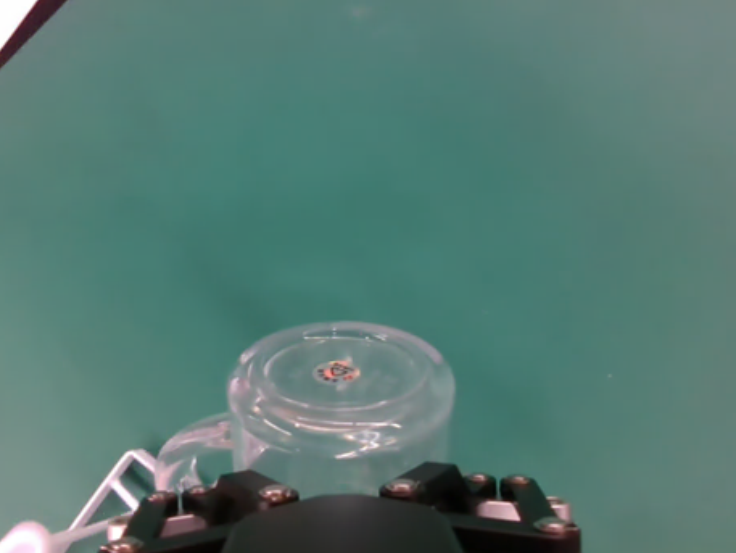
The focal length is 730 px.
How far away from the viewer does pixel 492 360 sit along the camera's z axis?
0.42 m

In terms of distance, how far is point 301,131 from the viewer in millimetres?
452

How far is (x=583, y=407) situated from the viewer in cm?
41.0

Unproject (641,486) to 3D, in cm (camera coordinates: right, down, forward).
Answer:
(14.9, 11.4, 40.1)

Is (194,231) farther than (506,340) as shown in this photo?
Yes

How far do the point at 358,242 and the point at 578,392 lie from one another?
0.15 m

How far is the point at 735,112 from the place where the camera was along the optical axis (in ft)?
1.40

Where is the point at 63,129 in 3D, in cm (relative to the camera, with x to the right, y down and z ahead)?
(-19.7, -9.5, 46.9)

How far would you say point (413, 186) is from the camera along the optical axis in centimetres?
43.9

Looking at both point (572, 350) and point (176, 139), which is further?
point (176, 139)

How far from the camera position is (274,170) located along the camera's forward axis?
450 millimetres

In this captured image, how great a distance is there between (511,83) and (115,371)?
297 millimetres

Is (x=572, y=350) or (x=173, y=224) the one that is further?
(x=173, y=224)

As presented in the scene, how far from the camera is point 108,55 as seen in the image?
0.47 meters

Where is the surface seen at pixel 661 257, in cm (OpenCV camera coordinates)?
(16.6, -1.1, 41.8)

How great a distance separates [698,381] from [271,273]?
25.0 cm

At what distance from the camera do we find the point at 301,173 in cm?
44.8

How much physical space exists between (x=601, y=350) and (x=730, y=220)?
0.10 metres

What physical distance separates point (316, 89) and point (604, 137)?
0.577ft

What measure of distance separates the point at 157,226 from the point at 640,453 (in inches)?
12.32

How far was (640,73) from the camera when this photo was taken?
17.18 inches
